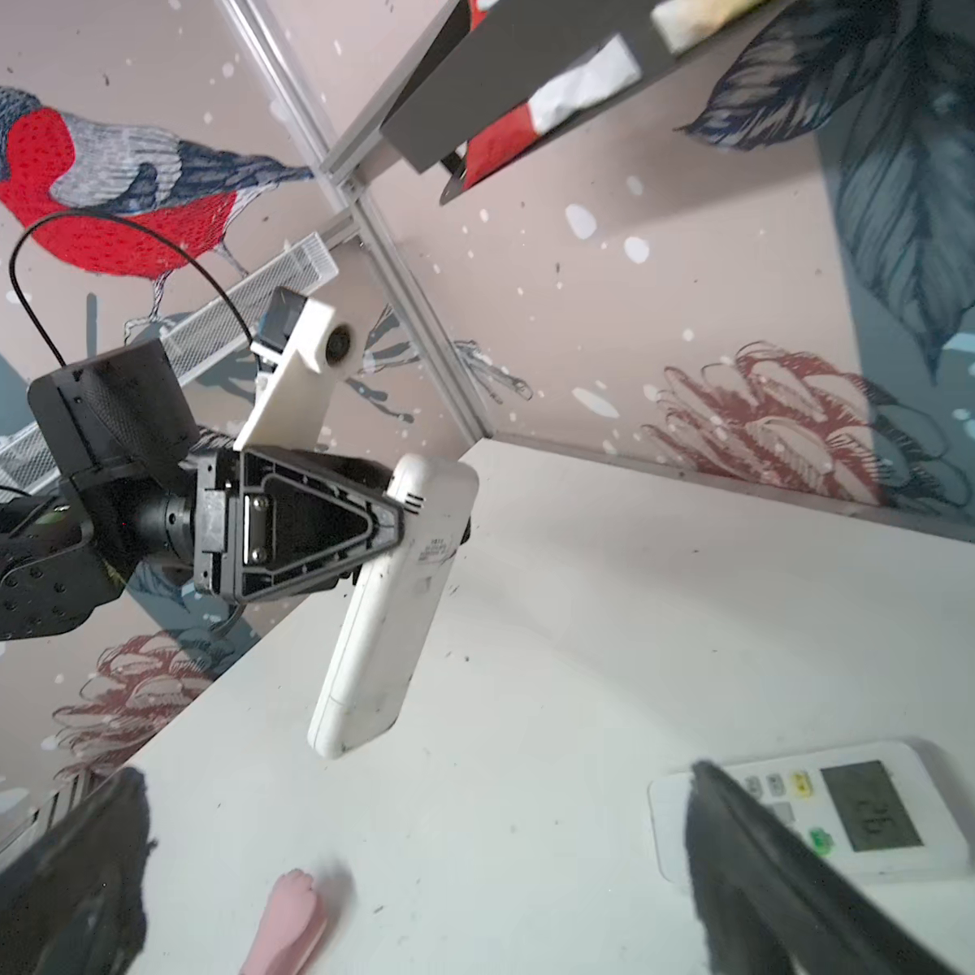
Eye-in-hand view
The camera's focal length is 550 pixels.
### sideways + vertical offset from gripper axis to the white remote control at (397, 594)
Shift 0.7 cm left and 5.8 cm down.

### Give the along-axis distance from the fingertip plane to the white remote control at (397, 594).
12.6 cm ahead.

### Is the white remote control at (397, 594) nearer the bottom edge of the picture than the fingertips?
No.

